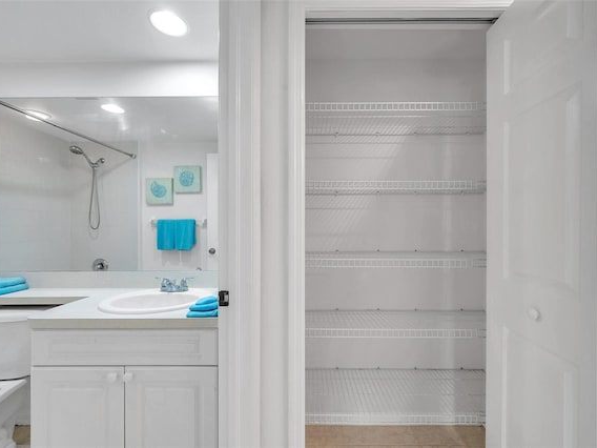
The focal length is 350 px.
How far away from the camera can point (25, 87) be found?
7.07 feet

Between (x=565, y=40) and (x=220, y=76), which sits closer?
(x=565, y=40)

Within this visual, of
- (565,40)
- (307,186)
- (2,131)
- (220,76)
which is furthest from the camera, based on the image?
(2,131)

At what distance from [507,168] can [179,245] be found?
1.76 m

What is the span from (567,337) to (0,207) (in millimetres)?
2941

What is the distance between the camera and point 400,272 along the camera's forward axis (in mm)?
2053

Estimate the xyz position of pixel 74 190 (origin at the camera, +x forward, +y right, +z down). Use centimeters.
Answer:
(218, -139, -21)

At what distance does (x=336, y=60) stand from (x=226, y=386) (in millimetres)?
1825

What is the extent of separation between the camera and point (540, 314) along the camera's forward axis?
1176 millimetres

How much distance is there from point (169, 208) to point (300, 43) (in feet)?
4.23

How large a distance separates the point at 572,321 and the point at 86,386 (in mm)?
1888

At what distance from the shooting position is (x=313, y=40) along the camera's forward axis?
5.97 feet

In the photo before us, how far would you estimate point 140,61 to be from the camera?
2.10m

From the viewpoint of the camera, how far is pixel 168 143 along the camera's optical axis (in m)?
2.13

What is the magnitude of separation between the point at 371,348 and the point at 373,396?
265mm

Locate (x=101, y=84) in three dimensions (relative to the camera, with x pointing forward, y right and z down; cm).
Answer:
(213, -120, -85)

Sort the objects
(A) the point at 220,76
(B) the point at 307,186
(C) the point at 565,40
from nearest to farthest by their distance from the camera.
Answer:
1. (C) the point at 565,40
2. (A) the point at 220,76
3. (B) the point at 307,186

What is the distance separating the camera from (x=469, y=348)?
2.05m

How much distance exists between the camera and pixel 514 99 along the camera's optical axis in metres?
1.34

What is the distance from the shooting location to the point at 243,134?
4.20 feet

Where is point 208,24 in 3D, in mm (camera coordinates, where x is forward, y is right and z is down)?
(1800, -464, -1032)

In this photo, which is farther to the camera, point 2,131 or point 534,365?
point 2,131
